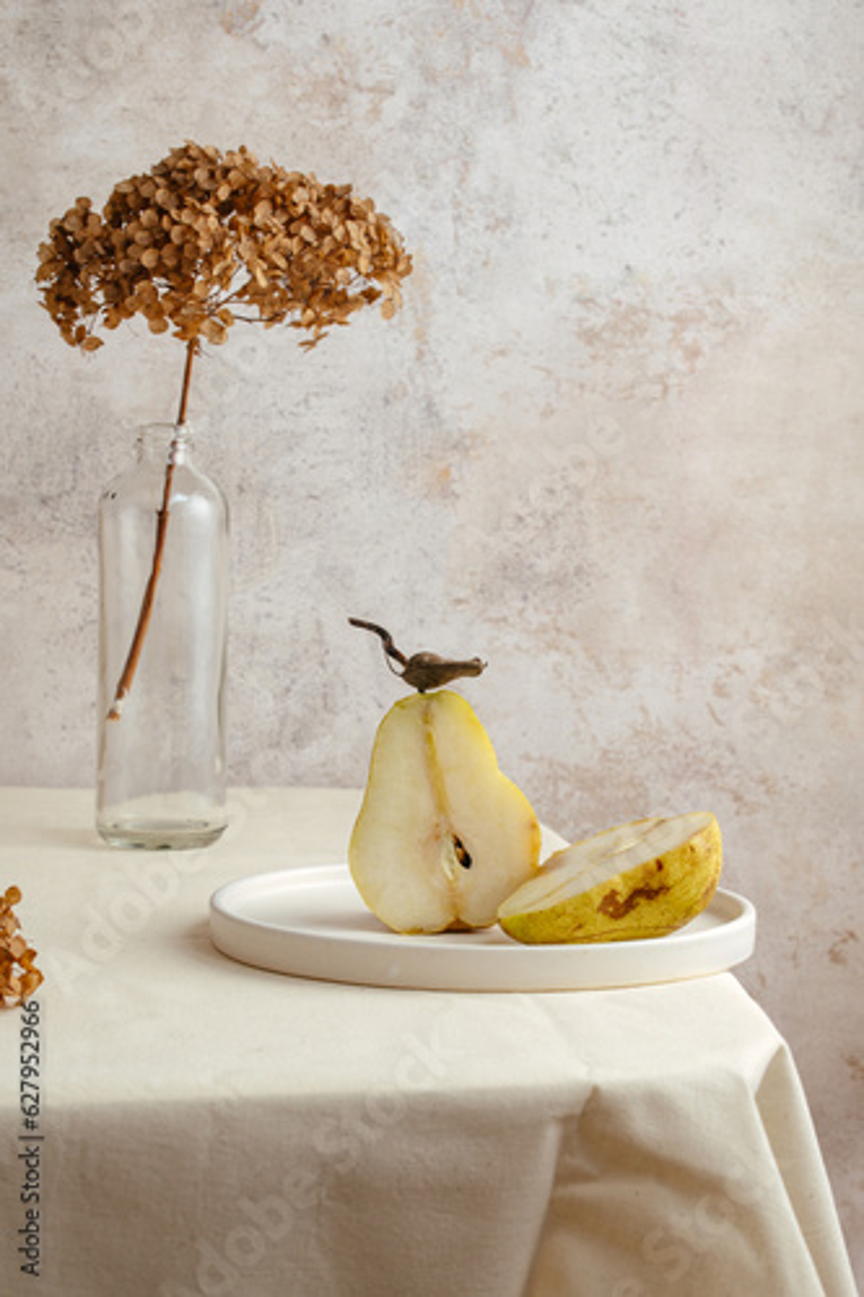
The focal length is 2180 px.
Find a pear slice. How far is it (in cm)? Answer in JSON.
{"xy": [439, 821], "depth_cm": 79.0}
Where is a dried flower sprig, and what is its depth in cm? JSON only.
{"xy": [214, 273], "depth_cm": 92.6}
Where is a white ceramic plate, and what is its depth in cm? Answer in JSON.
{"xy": [450, 958], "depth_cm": 73.7}
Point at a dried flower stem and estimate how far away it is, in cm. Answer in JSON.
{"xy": [156, 551], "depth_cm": 97.2}
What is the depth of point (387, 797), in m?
0.792
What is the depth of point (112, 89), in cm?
123.8
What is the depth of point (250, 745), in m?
1.281
